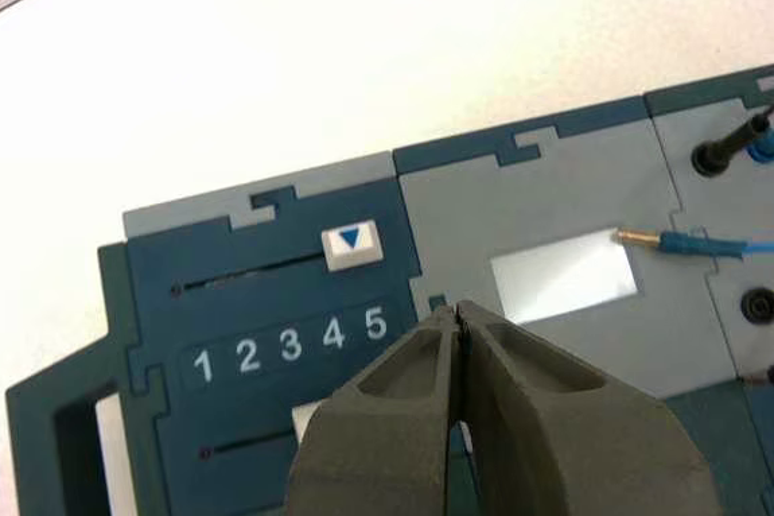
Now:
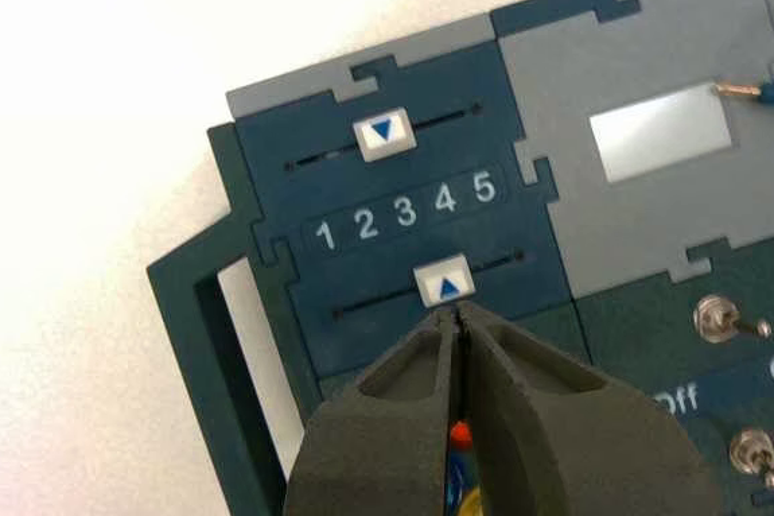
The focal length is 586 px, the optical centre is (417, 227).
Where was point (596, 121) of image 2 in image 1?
[497, 263]
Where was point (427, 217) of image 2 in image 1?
[312, 352]
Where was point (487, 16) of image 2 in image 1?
[390, 155]
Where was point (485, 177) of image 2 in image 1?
[377, 313]
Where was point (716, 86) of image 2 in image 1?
[617, 233]
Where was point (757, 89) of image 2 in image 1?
[657, 236]
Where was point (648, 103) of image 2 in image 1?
[549, 246]
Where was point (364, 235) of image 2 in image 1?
[244, 367]
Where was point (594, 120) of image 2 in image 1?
[494, 262]
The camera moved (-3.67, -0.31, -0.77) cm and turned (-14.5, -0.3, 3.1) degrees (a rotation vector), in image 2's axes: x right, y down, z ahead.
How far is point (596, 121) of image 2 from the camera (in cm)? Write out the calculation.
Same point in image 1: (497, 263)
Lens distortion: small
Corrected for the turn = (497, 263) rotated by (14.5, 0.3, -3.1) degrees = (499, 109)
Disparity in x = 499 - 596 = -97 px
Pixels from centre = 499 - 417 = 82 px
Depth = (focal length × move right - pixels from centre × move ahead) / disparity = (586 × (-3.67) - 82 × (-0.77)) / (-97) = (-2150.62 - (-63.14)) / (-97) = -2087.48 / (-97) = 21.5 cm
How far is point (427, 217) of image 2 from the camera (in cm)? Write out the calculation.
Same point in image 1: (312, 352)
Lens distortion: small
Corrected for the turn = (312, 352) rotated by (14.5, 0.3, -3.1) degrees = (320, 207)
Disparity in x = 320 - 427 = -107 px
Pixels from centre = 320 - 417 = -97 px
Depth = (focal length × move right - pixels from centre × move ahead) / disparity = (586 × (-3.67) - (-97) × (-0.77)) / (-107) = (-2150.62 - 74.69) / (-107) = -2225.31 / (-107) = 20.8 cm
